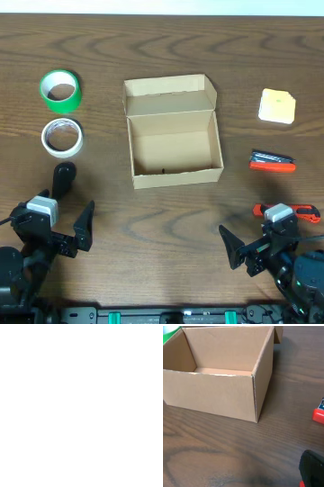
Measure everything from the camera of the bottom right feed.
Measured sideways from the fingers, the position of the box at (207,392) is 3 cm to the left.
